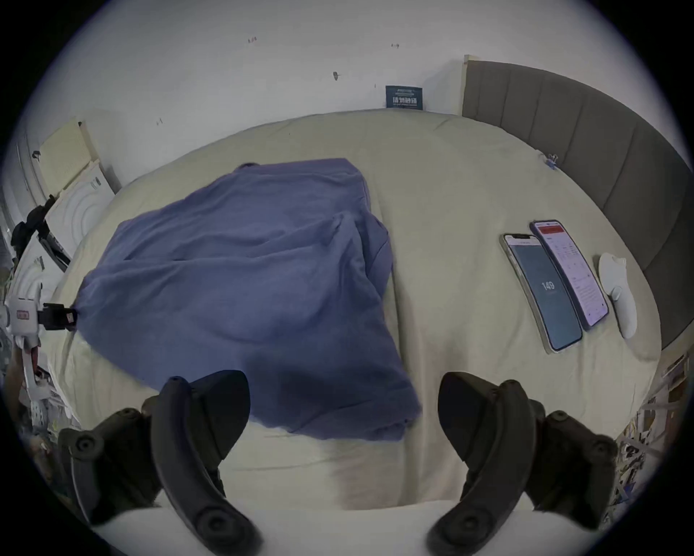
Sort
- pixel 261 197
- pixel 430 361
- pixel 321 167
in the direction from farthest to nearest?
pixel 321 167, pixel 261 197, pixel 430 361

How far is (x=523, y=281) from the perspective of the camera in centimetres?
15.9

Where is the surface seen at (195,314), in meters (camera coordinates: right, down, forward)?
(-0.165, 0.039, 0.183)

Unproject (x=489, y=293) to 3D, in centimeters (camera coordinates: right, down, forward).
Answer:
(12.9, 1.3, 15.7)

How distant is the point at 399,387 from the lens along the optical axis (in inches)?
5.82

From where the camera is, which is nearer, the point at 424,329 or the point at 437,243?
the point at 424,329

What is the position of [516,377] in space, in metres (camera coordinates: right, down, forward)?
(0.134, 0.078, 0.114)

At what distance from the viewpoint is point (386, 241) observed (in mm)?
186

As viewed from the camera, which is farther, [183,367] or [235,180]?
[235,180]

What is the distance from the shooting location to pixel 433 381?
0.12m

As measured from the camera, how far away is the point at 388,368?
0.513 ft

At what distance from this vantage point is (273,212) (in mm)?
229

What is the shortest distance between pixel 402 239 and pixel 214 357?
0.23m

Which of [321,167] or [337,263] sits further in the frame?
[321,167]

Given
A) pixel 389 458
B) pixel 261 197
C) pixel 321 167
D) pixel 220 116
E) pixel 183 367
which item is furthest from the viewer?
pixel 220 116

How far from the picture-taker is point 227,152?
0.48 meters

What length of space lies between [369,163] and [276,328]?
284mm

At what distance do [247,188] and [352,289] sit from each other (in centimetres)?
21.4

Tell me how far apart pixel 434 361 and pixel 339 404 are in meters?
0.08

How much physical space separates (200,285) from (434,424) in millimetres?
242

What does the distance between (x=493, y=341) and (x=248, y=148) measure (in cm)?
66.8

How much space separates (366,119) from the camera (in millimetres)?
530

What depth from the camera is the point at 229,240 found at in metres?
0.21
